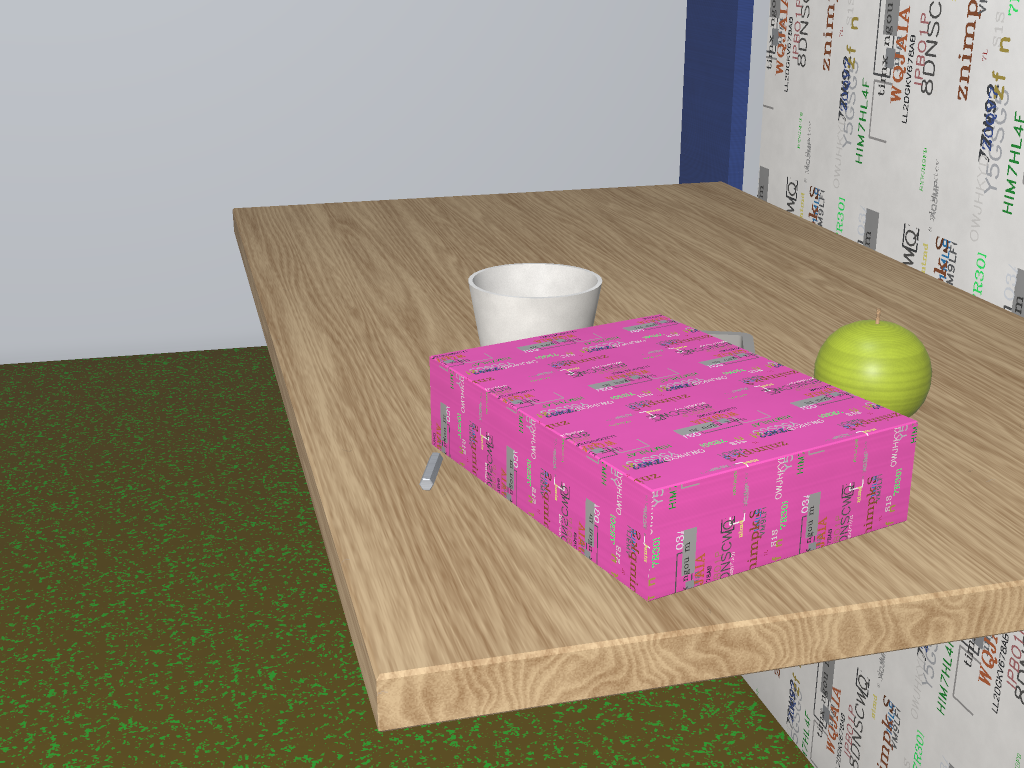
- Does pixel [598, 206] appear closer to the camera than pixel [929, 457] in this picture?
- No.
- what's the real distance the box at [670, 449] to pixel [551, 318]
Tell me briefly.
- Estimated: 215 mm.
- is the box at [670, 449] behind pixel [551, 318] depth-wise
- No.
- From the camera, how far is pixel [478, 342]? Answer in a sentence.
- That's 1001 mm.
- Please tell me the depth of pixel [714, 387] as seen from the camera. Answer in a sentence.
- It's about 730 mm away.
- Please tell me the depth of pixel [105, 723] as seen from the camera. Answer in a sentence.
- It's roughly 1730 mm from the lens.
- In the actual world, pixel [478, 342] is how far from pixel [105, 723]? Answer in a sentence.
- I'd say 1024 mm.
- how far away is pixel [522, 395] from the camera in this shot
Tell me briefly.
- Roughly 718 mm from the viewpoint.
